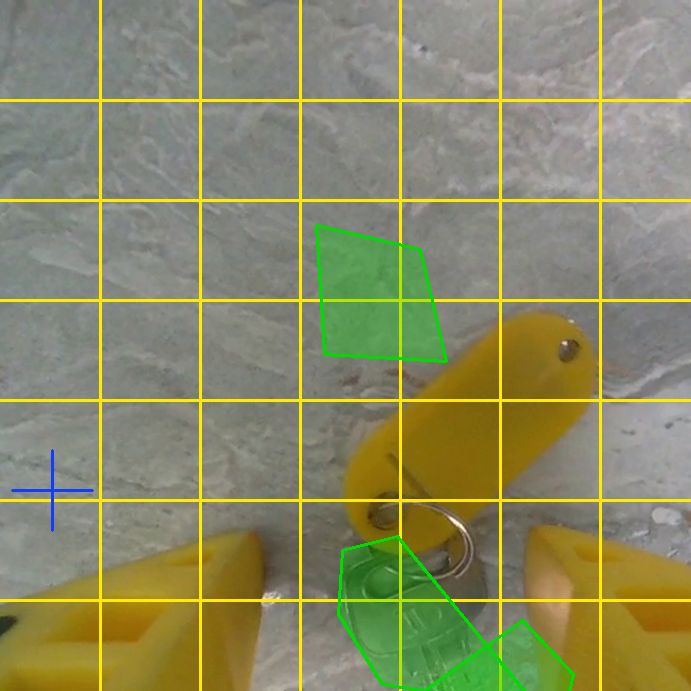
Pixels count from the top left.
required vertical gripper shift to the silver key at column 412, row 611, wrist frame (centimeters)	1.4 down
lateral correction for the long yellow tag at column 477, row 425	right
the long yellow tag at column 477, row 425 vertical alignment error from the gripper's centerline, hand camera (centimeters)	2.0 up
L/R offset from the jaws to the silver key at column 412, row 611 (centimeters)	0.4 right
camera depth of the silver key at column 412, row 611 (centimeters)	10.0
